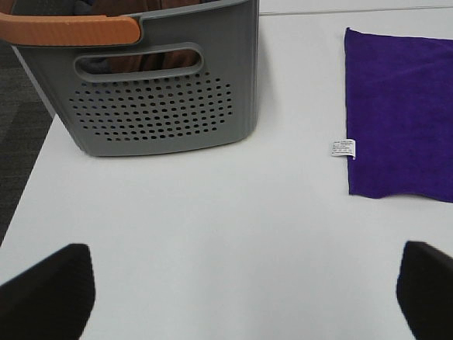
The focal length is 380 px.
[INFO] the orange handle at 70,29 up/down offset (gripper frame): Up: 2.6 inches
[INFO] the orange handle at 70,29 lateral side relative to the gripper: Left
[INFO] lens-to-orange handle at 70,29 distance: 13.1 inches
